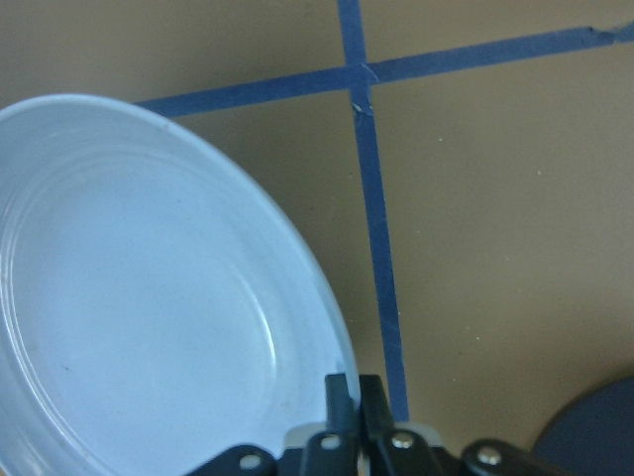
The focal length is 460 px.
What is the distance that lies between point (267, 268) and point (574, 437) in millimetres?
199

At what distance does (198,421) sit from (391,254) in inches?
4.71

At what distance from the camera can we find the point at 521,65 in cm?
20.9

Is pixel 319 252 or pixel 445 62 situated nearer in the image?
pixel 445 62

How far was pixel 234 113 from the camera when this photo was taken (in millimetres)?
225

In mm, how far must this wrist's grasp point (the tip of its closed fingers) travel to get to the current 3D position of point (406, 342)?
95

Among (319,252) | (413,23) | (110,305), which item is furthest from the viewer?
(319,252)

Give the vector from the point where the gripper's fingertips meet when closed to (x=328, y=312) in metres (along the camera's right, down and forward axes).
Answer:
(-0.009, -0.032, -0.002)

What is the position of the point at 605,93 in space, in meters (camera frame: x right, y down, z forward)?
(0.131, -0.066, 0.210)

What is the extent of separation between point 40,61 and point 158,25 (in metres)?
0.063

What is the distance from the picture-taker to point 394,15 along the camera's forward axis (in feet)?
0.683

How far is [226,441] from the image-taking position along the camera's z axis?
19.3cm

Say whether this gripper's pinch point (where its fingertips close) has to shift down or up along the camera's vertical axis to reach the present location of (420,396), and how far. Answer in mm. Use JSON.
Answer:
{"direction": "down", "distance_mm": 30}

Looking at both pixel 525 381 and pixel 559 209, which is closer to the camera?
pixel 559 209

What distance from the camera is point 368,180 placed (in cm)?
22.8

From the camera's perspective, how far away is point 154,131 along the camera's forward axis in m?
0.150

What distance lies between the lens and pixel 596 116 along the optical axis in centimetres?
21.3

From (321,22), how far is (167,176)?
0.106 m

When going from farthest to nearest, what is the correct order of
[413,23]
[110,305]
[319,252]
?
[319,252] → [413,23] → [110,305]

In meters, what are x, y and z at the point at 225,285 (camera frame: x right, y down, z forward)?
(-0.035, 0.018, 0.173)

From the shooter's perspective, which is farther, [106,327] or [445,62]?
[445,62]

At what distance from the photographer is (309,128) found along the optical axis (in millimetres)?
224

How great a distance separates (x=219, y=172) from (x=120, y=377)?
0.104m

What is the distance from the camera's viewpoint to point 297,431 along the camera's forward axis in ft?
0.433

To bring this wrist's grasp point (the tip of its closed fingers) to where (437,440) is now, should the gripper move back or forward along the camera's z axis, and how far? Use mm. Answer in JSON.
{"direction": "back", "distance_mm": 37}

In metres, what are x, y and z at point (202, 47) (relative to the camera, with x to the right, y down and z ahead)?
(-0.055, -0.090, 0.218)
